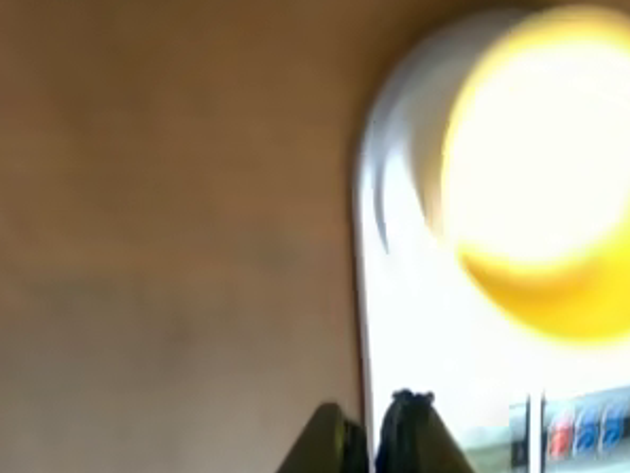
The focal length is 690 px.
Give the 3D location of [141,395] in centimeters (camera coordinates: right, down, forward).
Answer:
(-6.7, 6.2, 28.1)

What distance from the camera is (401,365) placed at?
282 mm

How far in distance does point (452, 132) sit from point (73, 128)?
0.148 metres

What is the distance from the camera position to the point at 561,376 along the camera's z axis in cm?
30.2

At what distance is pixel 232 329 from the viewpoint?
0.947 feet

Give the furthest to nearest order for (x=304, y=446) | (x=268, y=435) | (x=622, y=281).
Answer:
(x=268, y=435), (x=622, y=281), (x=304, y=446)

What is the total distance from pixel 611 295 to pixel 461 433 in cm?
8.7

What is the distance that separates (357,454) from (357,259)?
0.692 feet

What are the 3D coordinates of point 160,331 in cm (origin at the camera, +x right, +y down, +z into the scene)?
(-6.0, 3.7, 28.2)

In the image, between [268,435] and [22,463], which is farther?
[268,435]

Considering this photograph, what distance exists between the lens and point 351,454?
0.084 m

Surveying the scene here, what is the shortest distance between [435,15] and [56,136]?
0.170m

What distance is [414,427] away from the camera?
0.084 meters

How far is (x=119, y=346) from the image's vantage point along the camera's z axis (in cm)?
27.9

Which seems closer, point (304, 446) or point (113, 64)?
point (304, 446)

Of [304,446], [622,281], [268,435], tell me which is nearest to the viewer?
[304,446]

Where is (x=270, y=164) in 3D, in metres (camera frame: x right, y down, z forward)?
(-0.018, -0.030, 0.290)

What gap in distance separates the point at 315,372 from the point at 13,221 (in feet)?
0.434

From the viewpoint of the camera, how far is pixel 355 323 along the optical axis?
300 millimetres

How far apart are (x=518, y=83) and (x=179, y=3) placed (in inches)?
5.50

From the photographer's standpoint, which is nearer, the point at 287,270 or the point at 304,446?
the point at 304,446

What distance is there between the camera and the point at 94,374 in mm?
277

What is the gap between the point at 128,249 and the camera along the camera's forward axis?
10.98 inches
